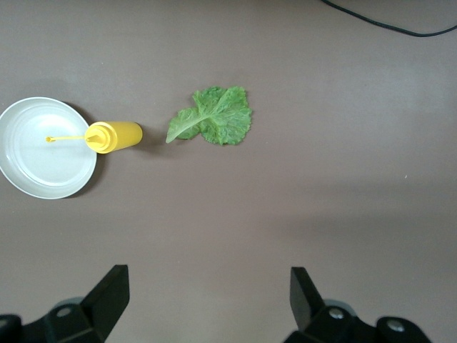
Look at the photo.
Question: What left-right shift would put the TCP in line with the yellow squeeze bottle?
Answer: Probably 6.3 inches to the left.

Question: From where this photo was taken, how far away is the green lettuce leaf?
Answer: The camera is 20.5 inches from the green lettuce leaf.

Question: Is the yellow squeeze bottle still farther away than 26 inches along the line the tool tip is pointing? Write 1 for yes and 0 for no.
Answer: 0

